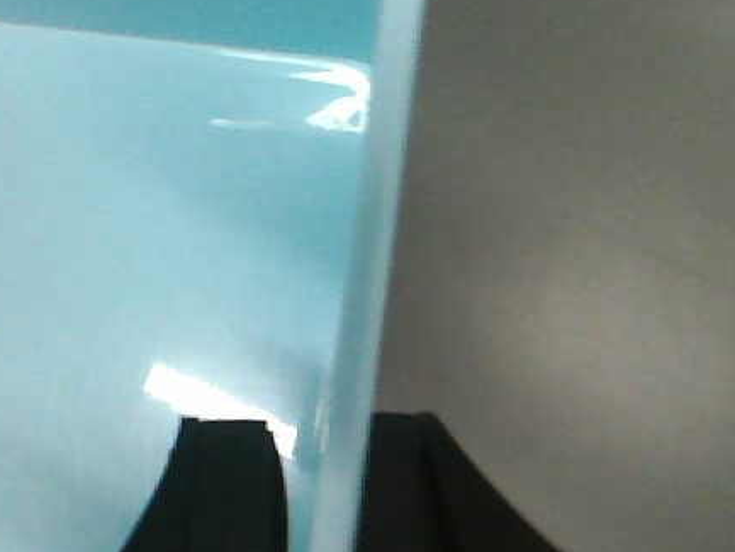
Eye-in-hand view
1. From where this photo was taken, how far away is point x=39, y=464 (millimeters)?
~198 mm
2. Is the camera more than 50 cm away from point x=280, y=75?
no
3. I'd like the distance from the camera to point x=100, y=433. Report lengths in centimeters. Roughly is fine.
~20 cm
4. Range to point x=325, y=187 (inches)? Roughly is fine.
~8 in
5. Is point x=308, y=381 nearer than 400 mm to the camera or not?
yes
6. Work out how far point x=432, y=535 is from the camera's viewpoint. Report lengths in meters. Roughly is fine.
~0.09 m
